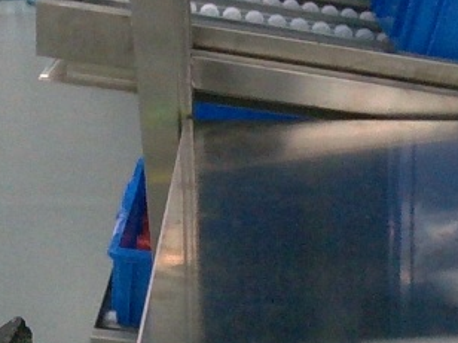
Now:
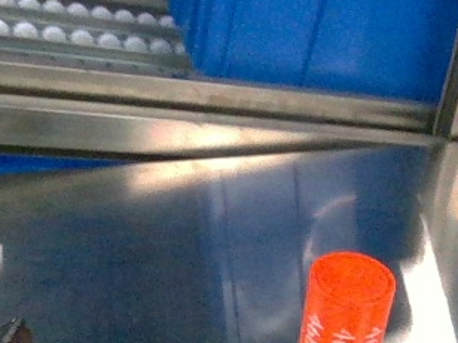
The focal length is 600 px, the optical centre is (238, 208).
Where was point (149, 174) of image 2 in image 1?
[360, 128]
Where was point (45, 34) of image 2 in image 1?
[270, 21]
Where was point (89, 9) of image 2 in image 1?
[301, 4]
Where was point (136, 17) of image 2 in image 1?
[339, 11]
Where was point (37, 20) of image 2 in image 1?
[261, 10]
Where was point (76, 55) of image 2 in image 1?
[300, 36]
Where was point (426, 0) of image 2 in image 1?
out of view
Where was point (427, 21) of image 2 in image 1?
out of view
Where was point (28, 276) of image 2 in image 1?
[280, 186]
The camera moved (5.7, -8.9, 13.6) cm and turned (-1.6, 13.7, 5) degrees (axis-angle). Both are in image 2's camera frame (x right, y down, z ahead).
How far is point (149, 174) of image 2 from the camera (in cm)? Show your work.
Same point in image 1: (360, 128)
Lens distortion: small
Corrected for the turn = (360, 128) rotated by (1.6, -13.7, -5) degrees = (207, 108)
Disparity in y = 108 - 174 = -66 px
Pixels from centre = 108 - 208 = -100 px
Depth = (focal length * move down - pixels from centre * move ahead) / disparity = (600 * (-8.9) - (-100) * 13.6) / (-66) = (-5340 - (-1360)) / (-66) = -3980 / (-66) = 60.3 cm
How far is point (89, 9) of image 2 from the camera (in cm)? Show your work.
Same point in image 1: (301, 4)
Lens distortion: small
Corrected for the turn = (301, 4) rotated by (1.6, -13.7, -5) degrees = (138, -15)
Disparity in x = 138 - 89 = 49 px
Pixels from centre = 138 - 238 = -100 px
Depth = (focal length * move right - pixels from centre * move ahead) / disparity = (600 * 5.7 - (-100) * 13.6) / 49 = (3420 - (-1360)) / 49 = 4780 / 49 = 97.6 cm
